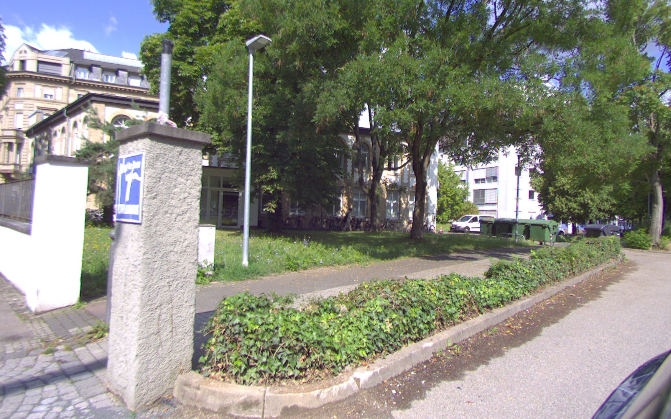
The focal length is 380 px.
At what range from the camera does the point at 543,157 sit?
1343 cm

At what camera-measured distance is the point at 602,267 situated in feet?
37.8

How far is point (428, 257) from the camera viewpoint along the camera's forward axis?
1162cm

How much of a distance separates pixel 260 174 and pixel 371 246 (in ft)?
16.3

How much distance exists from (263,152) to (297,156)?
1.24 metres

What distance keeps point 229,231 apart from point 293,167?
8225 millimetres

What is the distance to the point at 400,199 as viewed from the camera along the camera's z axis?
3093 cm

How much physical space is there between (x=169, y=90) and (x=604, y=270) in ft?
41.6

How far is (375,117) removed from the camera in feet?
26.6

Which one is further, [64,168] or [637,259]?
[637,259]

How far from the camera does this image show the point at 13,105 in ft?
144

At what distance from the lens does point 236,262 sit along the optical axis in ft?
25.6

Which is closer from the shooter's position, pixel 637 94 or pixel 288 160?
pixel 288 160

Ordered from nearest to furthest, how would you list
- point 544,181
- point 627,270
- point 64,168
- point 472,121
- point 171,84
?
point 171,84 → point 64,168 → point 472,121 → point 627,270 → point 544,181

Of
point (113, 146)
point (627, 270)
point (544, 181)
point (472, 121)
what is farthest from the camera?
point (544, 181)

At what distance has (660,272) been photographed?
476 inches

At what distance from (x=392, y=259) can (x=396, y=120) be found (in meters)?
4.27

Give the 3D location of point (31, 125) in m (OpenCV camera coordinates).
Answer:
(-28.90, -7.66, 35.01)

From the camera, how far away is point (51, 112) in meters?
44.4

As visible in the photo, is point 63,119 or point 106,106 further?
point 63,119

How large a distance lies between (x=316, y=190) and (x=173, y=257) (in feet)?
26.6

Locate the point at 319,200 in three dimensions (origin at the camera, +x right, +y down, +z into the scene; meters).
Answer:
(-0.65, -0.34, 15.34)

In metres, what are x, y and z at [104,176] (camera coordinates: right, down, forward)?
(-10.83, -1.48, 17.45)
